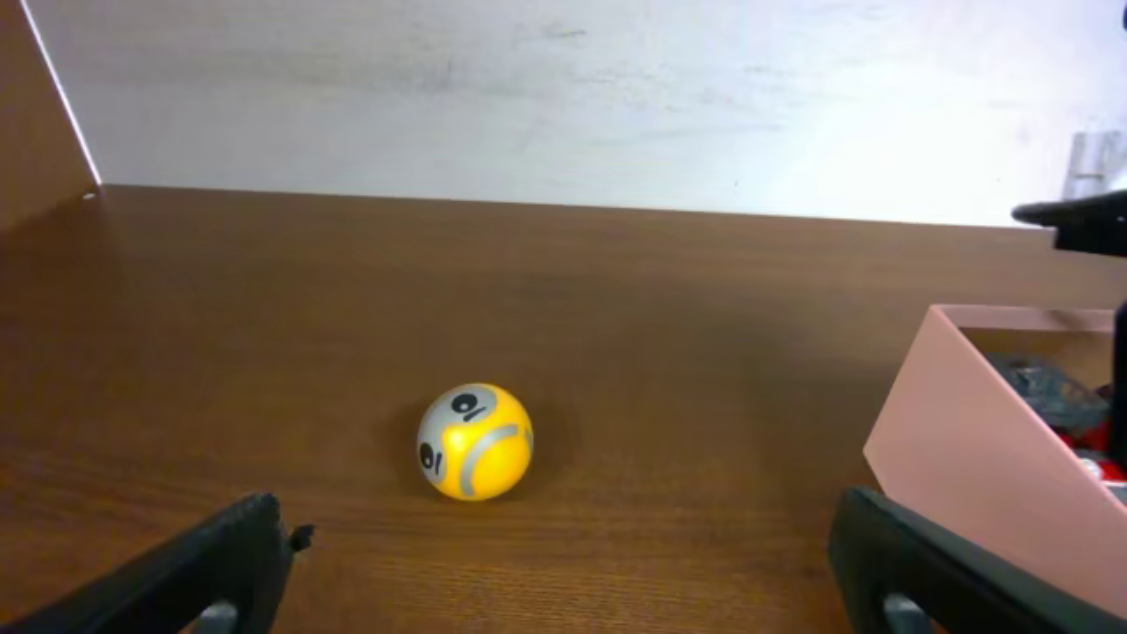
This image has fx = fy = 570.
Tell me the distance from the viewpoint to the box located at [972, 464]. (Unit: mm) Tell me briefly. Estimated at 232 mm.
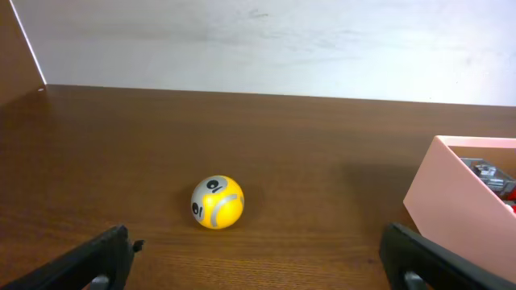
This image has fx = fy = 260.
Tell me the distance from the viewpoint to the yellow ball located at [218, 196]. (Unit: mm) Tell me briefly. Estimated at 268 mm.
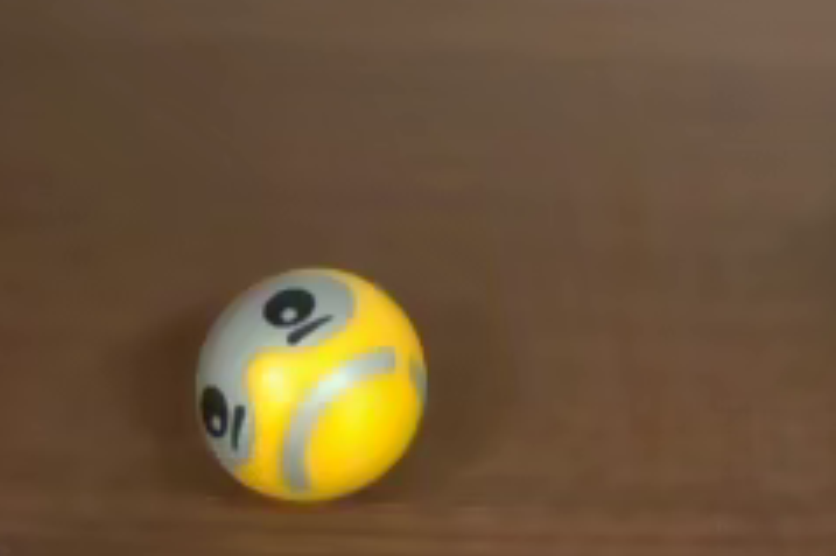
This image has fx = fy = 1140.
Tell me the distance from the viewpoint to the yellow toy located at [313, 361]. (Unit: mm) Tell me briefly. Estimated at 268 mm.
